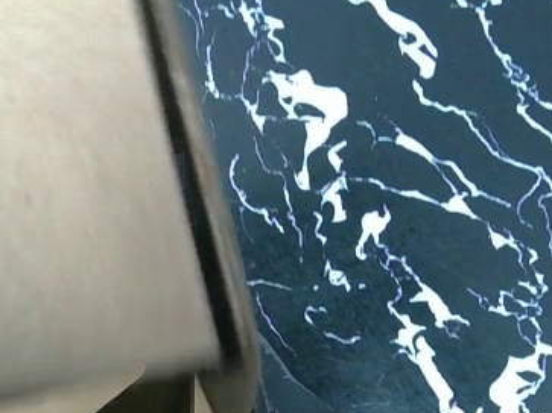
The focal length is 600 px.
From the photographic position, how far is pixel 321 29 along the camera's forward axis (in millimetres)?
280

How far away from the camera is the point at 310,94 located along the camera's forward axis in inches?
10.50

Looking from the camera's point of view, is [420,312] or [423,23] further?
[423,23]

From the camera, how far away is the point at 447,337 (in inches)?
8.78

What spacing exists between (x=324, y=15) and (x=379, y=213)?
0.325ft

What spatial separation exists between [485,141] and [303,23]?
3.80 inches

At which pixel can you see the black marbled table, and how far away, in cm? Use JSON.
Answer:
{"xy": [463, 202], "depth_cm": 24.4}

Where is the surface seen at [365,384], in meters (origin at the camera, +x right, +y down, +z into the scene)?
(0.033, 0.066, 0.217)

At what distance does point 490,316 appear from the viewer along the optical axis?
22.6 cm

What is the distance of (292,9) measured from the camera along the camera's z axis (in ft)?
0.934

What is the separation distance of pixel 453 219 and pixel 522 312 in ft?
0.142

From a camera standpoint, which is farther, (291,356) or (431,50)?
(431,50)

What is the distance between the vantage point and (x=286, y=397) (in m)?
0.099

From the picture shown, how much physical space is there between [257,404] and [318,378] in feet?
0.421

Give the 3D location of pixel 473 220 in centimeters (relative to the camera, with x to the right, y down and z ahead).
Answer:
(7.7, 0.6, 24.1)

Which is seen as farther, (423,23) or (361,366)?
(423,23)

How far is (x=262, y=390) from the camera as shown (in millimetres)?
101

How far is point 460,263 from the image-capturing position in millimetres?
234
